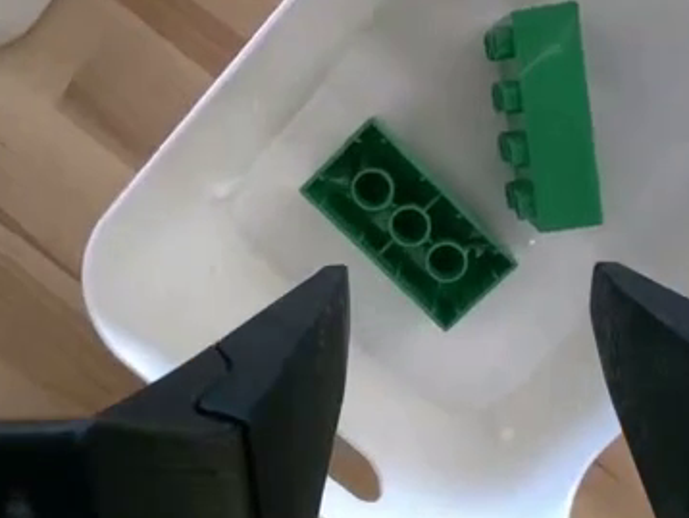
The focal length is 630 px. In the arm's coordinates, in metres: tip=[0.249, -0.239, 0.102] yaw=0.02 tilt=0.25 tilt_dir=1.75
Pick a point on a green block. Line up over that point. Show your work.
Green block: at (374, 191)
Where the gripper would land: (463, 206)
Error right in the picture ≈ -0.029 m
Error up in the picture ≈ 0.006 m
Picture right, in the arm's axes = (cos(yaw), sin(yaw)) = (cos(0.02), sin(0.02)) = (1.000, 0.020)
Picture up, in the arm's axes = (-sin(yaw), cos(yaw)) = (-0.020, 1.000)
Move = error right * picture right + error up * picture up = -0.029 * (1.000, 0.020) + 0.006 * (-0.020, 1.000) = (-0.029, 0.005) m
New position = tip + move = (0.249, -0.239) + (-0.029, 0.005) = (0.220, -0.234) m
Length of the move = sqrt((-0.029)^2 + 0.005^2) = 0.029 m
Lined up before the move (within 0.02 m)? 0.029 >= 0.02, so no
